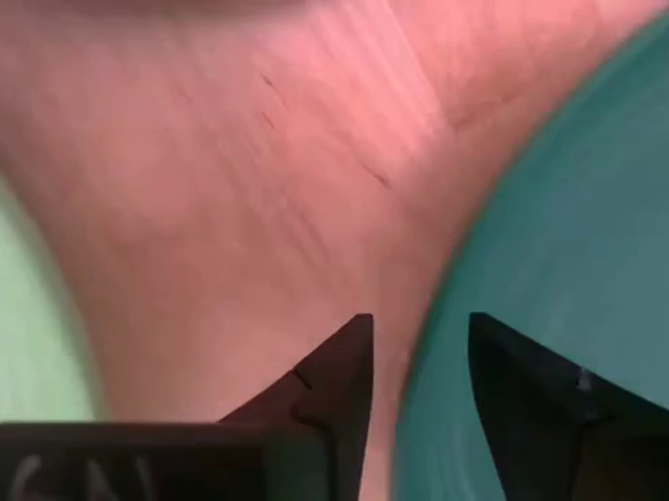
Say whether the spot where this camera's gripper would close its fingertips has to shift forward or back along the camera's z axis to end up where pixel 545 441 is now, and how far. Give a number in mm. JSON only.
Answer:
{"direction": "back", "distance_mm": 43}

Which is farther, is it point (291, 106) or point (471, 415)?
point (471, 415)

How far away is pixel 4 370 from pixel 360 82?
120 mm

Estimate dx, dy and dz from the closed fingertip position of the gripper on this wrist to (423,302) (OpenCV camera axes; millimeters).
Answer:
(5, -4, 21)

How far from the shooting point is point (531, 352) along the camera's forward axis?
3.07 inches

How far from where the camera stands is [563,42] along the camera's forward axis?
4.36 inches

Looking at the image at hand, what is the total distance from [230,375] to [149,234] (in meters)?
0.046

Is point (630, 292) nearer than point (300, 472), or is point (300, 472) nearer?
point (300, 472)

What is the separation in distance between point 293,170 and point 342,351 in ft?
0.184

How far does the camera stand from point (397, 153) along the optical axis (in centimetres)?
12.0

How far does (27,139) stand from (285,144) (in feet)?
0.202

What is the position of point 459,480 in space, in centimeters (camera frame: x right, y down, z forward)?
(4.1, 7.6, 14.4)

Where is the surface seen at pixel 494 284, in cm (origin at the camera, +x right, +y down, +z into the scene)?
(4.6, 1.0, 12.7)

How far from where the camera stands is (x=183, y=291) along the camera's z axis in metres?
0.127

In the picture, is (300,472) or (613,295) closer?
(300,472)

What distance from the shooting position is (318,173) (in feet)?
0.395

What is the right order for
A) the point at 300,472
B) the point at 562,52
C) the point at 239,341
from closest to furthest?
1. the point at 300,472
2. the point at 562,52
3. the point at 239,341

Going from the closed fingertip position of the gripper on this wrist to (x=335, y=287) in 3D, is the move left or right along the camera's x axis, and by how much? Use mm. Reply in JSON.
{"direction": "left", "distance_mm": 20}

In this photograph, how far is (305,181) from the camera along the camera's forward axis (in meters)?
0.121

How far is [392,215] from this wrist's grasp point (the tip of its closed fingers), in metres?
0.033

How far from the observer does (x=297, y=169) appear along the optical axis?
12.0cm

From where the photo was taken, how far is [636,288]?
127 millimetres

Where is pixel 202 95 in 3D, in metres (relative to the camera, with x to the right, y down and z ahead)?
(-0.032, -0.038, 0.114)

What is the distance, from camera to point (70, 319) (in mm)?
126

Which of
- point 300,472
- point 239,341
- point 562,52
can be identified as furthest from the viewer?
point 239,341
